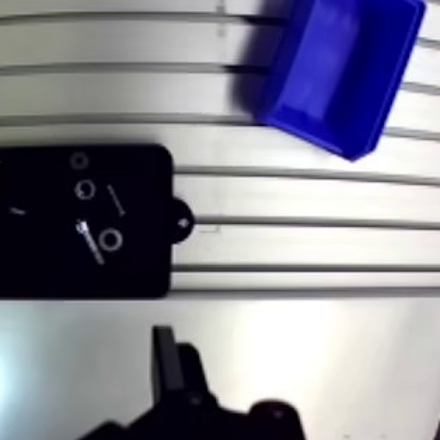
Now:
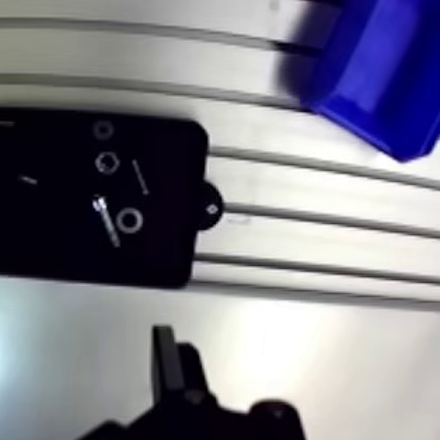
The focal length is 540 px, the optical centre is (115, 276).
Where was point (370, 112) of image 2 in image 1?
[320, 119]
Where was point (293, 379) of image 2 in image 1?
[282, 373]
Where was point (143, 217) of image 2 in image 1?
[122, 236]
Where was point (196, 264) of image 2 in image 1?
[174, 274]
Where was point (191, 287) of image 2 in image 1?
[172, 296]
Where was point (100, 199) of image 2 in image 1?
[82, 223]
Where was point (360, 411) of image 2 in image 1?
[347, 398]
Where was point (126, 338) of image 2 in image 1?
[121, 347]
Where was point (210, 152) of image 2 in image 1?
[177, 171]
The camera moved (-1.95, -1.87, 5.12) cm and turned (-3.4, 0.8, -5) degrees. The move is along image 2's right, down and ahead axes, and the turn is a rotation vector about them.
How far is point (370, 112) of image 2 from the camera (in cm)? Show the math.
Match in image 1: (320, 119)
Lens distortion: too large to triangulate
Estimated depth ≈ 42.8 cm
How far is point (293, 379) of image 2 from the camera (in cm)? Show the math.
Match in image 1: (282, 373)
Lens distortion: too large to triangulate
Estimated depth ≈ 53.3 cm
